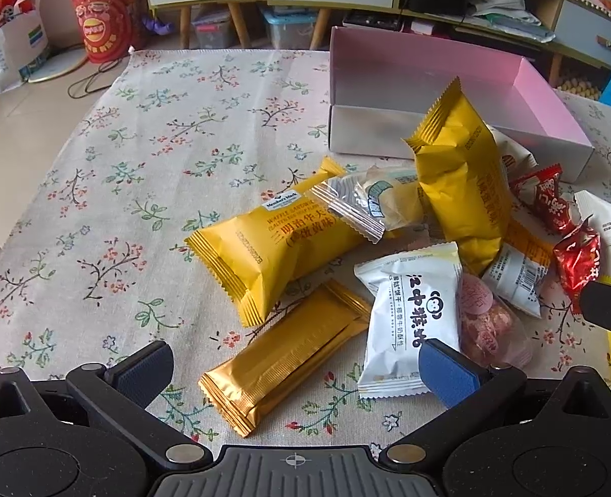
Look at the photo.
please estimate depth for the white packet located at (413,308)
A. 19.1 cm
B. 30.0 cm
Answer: A
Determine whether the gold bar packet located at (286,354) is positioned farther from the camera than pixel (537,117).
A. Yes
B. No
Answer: B
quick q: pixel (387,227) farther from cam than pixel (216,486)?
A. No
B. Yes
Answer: B
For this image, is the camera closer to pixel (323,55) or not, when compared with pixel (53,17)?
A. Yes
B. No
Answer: A
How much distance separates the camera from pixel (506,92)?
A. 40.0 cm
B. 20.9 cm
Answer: A
